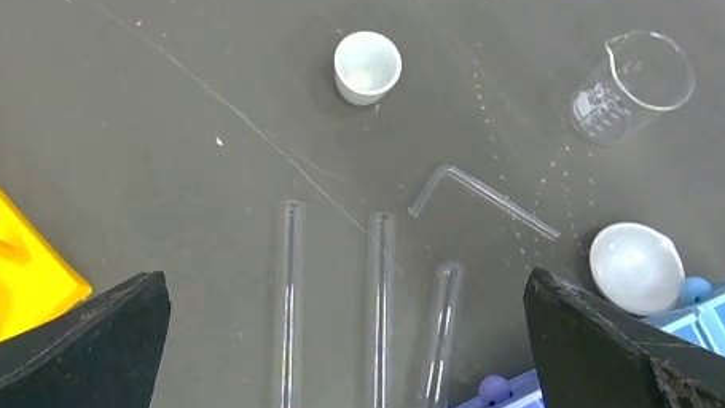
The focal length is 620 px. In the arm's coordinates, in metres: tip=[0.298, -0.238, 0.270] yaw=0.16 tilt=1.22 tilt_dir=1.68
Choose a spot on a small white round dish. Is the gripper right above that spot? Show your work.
Small white round dish: at (638, 270)
Going straight down, the gripper lands at: (295, 376)
Gap right in the picture ≈ 0.227 m
Gap up in the picture ≈ 0.070 m
Picture right, in the arm's axes = (cos(yaw), sin(yaw)) = (cos(0.16), sin(0.16)) = (0.987, 0.159)
Picture up, in the arm's axes = (-sin(yaw), cos(yaw)) = (-0.159, 0.987)
Move = gap right × picture right + gap up × picture up = 0.227 × (0.987, 0.159) + 0.070 × (-0.159, 0.987) = (0.213, 0.105) m
Target = tip + move = (0.298, -0.238) + (0.213, 0.105) = (0.511, -0.133) m
Length of the move = √(0.213² + 0.105²) = 0.237 m
Lined up (within 0.02 m)? 0.237 ≥ 0.02, so no
